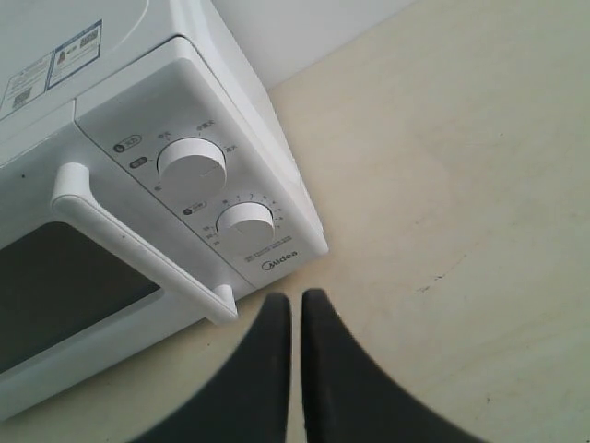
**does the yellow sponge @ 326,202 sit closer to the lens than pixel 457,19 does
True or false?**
This photo doesn't show any yellow sponge.

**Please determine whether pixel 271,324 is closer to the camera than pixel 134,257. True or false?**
true

